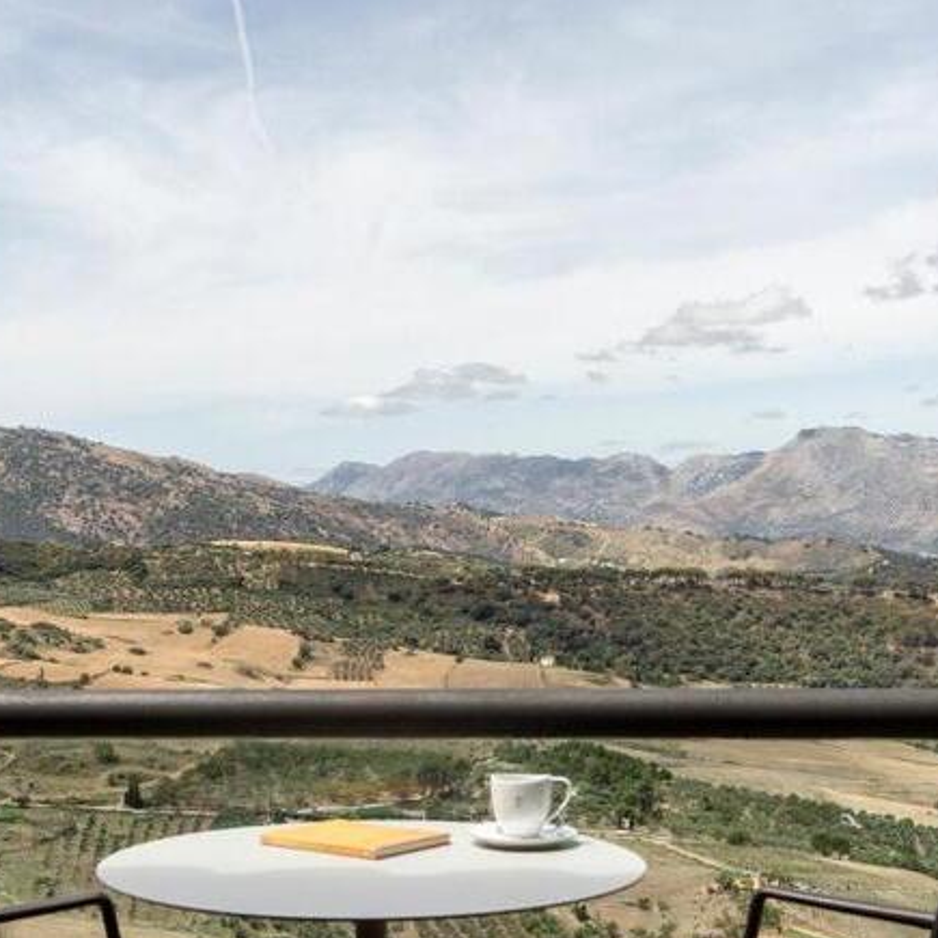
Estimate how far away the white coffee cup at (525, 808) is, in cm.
232.4
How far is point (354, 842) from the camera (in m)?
2.330
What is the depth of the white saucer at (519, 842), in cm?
233.4
